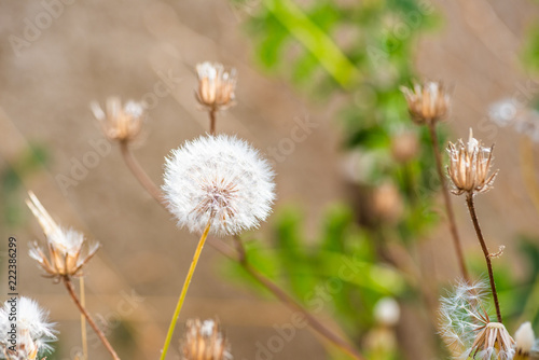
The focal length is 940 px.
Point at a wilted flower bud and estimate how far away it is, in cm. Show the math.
Position in the image: (59, 245)
Endpoints: (29, 193), (79, 275)
Size in pixels = √((79 − 29)² + (275 − 193)²) = 96 px
Real size ≈ 2.9 cm
Depth = focal length × real size / size in pixels = 940 × 2.9 / 96 = 28.4 cm
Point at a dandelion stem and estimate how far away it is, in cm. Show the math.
Position in the image: (446, 202)
Endpoints: (431, 120), (466, 279)
Size in pixels = √((466 − 431)² + (279 − 120)²) = 163 px
Real size ≈ 5.8 cm
Depth = focal length × real size / size in pixels = 940 × 5.8 / 163 = 33.4 cm
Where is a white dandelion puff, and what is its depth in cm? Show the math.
Position in the image: (218, 185)
Endpoints: (165, 172), (274, 197)
Size in pixels = √((274 − 165)² + (197 − 172)²) = 112 px
Real size ≈ 3.5 cm
Depth = focal length × real size / size in pixels = 940 × 3.5 / 112 = 29.4 cm
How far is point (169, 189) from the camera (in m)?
0.284
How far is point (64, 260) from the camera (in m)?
0.288
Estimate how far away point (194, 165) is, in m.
0.293
